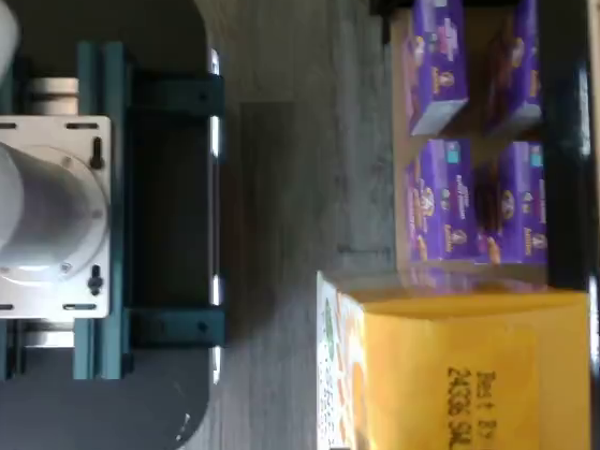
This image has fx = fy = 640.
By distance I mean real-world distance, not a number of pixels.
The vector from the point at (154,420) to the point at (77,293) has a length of 16.0 centimeters.
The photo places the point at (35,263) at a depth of 56.1 centimeters.
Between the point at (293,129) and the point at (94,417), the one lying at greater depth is the point at (293,129).
